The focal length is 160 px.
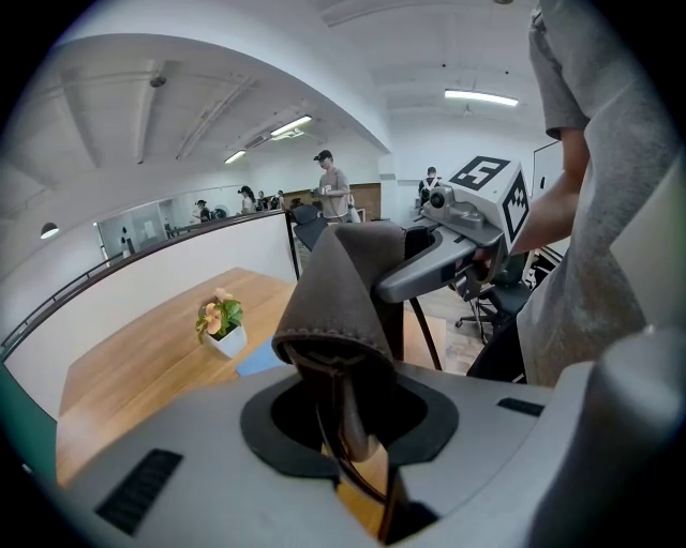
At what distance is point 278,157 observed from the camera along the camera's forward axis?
4.526 meters

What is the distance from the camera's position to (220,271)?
0.764 m

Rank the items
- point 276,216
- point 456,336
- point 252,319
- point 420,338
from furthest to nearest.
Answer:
point 456,336, point 276,216, point 252,319, point 420,338

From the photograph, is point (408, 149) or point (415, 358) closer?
point (415, 358)

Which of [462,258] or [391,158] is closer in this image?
[462,258]

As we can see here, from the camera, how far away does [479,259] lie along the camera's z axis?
14.1 centimetres

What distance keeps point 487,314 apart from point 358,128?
116.75 inches

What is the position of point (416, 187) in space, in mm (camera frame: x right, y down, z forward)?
(1724, -2027, 3356)

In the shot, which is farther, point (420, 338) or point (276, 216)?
point (276, 216)

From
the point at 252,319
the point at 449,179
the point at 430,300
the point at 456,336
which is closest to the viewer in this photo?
the point at 449,179

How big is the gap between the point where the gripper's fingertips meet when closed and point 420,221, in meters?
0.165

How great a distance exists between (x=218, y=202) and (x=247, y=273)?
6.112m

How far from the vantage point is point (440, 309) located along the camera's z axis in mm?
1522

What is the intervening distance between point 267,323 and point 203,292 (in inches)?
17.56

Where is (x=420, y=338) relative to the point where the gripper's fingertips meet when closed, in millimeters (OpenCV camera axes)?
(175, 101, 236)

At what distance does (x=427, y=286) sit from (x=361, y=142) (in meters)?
4.831

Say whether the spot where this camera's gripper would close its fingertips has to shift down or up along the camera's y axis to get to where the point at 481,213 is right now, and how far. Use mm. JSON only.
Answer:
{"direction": "up", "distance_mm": 112}

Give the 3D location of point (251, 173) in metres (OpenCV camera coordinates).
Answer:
(-3.559, -3.888, 5.206)

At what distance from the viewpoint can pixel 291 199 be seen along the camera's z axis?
15.279 feet

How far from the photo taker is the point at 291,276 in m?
1.263

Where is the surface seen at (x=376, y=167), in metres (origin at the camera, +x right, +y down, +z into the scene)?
(0.859, -2.721, 3.654)

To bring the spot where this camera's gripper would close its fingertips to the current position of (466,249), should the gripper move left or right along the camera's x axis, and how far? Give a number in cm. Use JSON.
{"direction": "right", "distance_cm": 10.0}

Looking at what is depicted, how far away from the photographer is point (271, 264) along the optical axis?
3.539 feet

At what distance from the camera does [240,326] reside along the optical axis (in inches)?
12.34

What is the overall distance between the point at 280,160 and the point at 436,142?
182.65 inches

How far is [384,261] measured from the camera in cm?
12.9

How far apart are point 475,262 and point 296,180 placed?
5.608 meters
